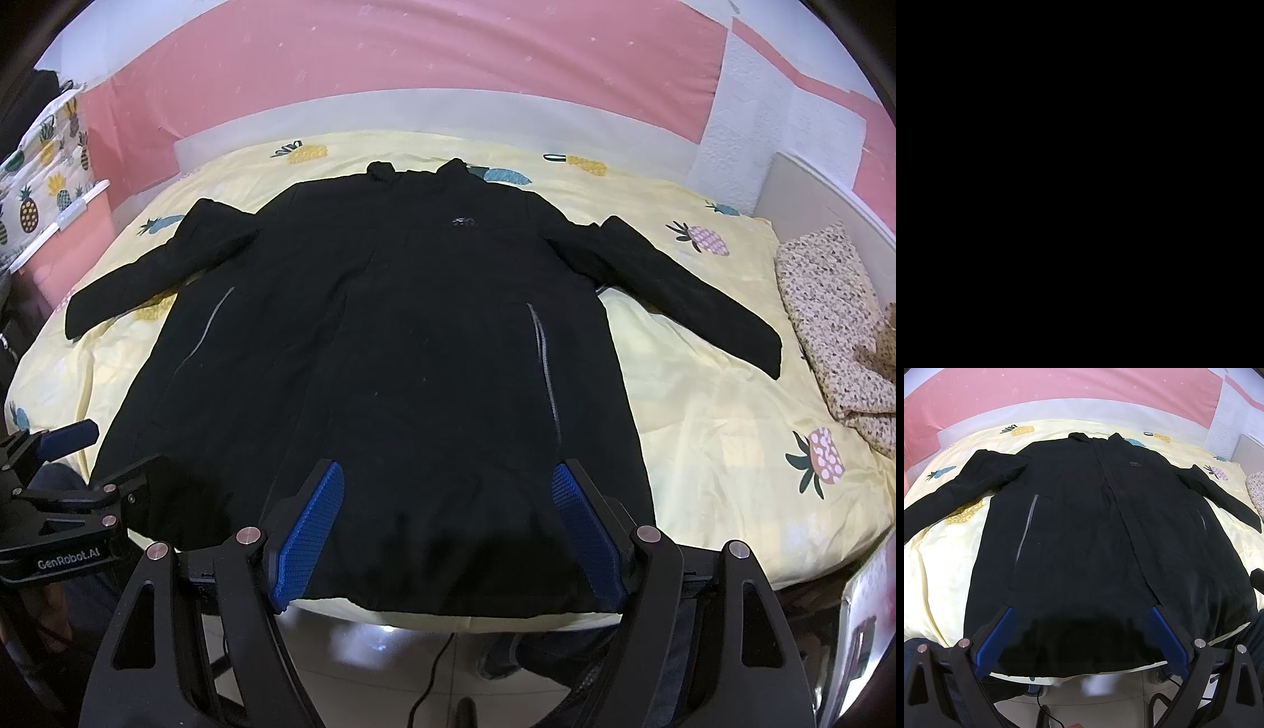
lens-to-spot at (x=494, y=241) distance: 16.7 inches.
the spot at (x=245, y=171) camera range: 26.4 inches.
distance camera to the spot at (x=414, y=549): 7.5 inches.
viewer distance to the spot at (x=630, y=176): 28.3 inches.
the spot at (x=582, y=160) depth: 28.9 inches.
